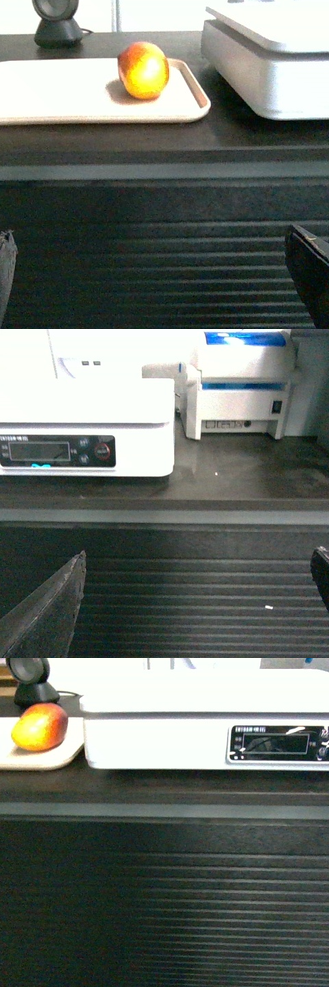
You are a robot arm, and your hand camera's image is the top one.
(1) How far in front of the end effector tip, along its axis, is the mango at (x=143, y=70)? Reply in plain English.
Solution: Ignoring sideways offset, the mango at (x=143, y=70) is ahead of the fingertips along the gripper's axis by 306 millimetres.
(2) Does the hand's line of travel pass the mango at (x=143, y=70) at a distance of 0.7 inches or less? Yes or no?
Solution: no
